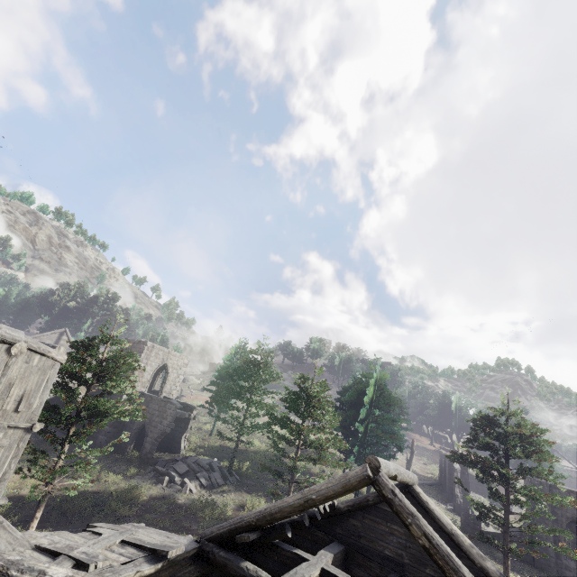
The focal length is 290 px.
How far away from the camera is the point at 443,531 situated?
943 centimetres

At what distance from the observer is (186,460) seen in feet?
76.6

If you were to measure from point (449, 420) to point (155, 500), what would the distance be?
62.5 metres

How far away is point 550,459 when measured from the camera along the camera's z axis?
685 inches

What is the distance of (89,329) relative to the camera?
56.1m

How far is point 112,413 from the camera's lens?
14.2 m

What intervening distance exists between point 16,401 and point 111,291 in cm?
5459

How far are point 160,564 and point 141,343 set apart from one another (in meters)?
25.1

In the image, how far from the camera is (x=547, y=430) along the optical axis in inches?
750

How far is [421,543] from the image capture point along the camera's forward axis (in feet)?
19.9

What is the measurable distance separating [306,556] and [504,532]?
1756cm

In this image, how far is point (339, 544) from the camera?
10.0m

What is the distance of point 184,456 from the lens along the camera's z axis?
25453mm

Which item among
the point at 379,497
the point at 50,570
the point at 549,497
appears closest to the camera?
the point at 50,570

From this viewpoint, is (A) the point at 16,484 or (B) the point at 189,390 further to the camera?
(B) the point at 189,390

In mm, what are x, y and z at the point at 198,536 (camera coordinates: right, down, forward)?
(-4586, 12699, 14750)

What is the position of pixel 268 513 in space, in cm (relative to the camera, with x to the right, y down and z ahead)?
(-53, 588, 755)

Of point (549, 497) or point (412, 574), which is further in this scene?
point (549, 497)

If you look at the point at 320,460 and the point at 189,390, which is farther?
the point at 189,390

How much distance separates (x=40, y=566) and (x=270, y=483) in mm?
21750

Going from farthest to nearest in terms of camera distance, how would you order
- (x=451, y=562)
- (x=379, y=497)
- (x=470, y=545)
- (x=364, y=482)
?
(x=379, y=497) > (x=470, y=545) > (x=364, y=482) > (x=451, y=562)

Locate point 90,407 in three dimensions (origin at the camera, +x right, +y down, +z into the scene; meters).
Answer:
(-9.47, 5.72, 13.81)

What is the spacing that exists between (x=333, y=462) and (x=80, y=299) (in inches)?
2350
